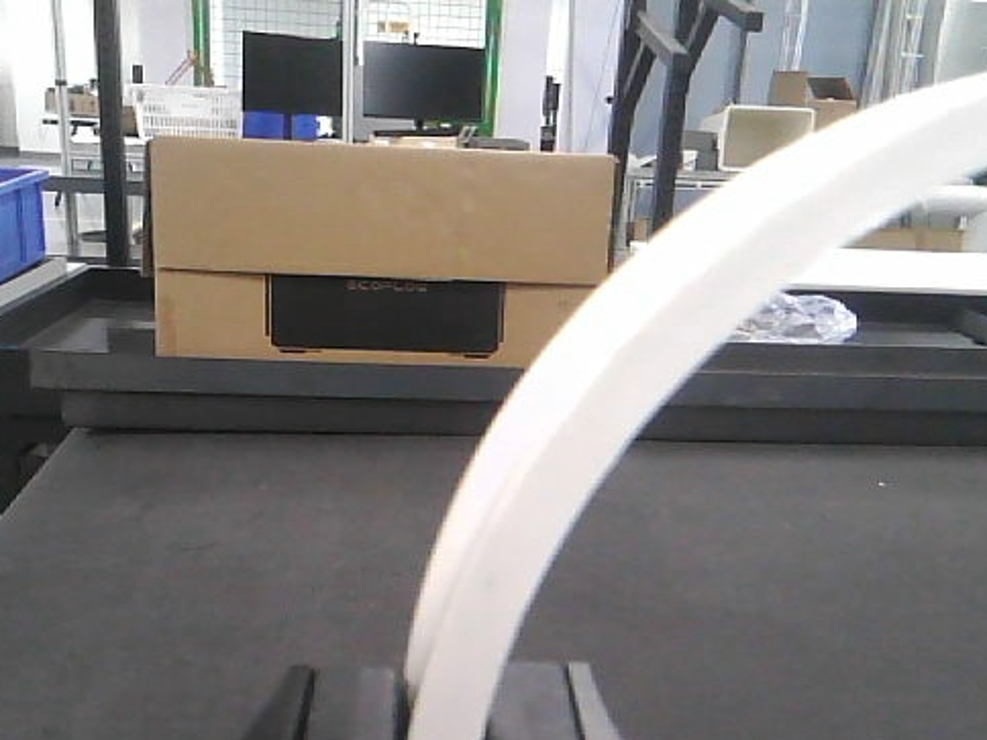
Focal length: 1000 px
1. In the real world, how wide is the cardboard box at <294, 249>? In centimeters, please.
20.8 cm
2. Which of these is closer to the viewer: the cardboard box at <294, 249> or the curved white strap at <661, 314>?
the curved white strap
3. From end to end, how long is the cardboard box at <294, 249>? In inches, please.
17.6 in
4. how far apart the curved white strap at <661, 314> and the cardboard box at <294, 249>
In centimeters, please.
92.9 cm
